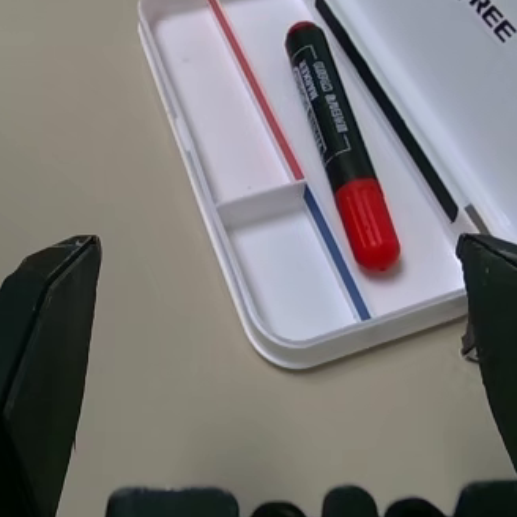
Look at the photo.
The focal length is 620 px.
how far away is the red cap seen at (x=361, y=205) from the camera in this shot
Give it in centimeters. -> 22.1 cm
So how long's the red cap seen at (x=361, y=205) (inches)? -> 1.3 in
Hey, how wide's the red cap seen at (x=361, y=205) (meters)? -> 0.015 m
